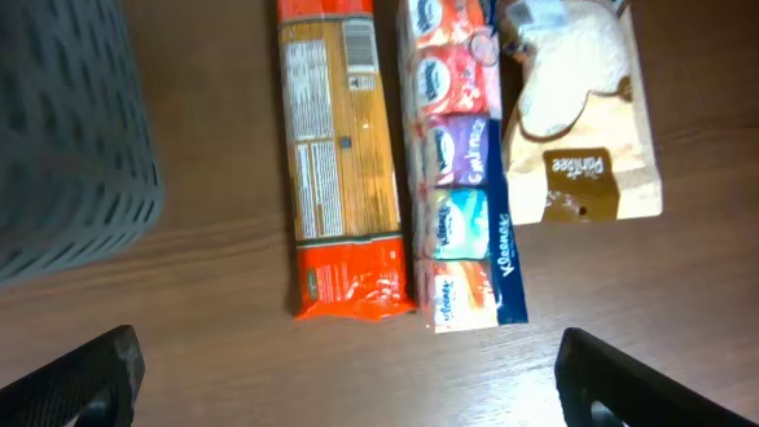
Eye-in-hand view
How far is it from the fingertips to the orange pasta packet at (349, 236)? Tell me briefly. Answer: roughly 23.3 cm
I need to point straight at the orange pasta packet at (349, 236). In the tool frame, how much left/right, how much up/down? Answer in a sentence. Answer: Go 0.2 cm left and 9.5 cm down.
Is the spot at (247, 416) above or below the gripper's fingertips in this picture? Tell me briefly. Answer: The spot at (247, 416) appears below the gripper's fingertips in the picture.
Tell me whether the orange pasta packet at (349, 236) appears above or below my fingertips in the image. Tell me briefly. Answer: In the image, the orange pasta packet at (349, 236) is above the fingertips.
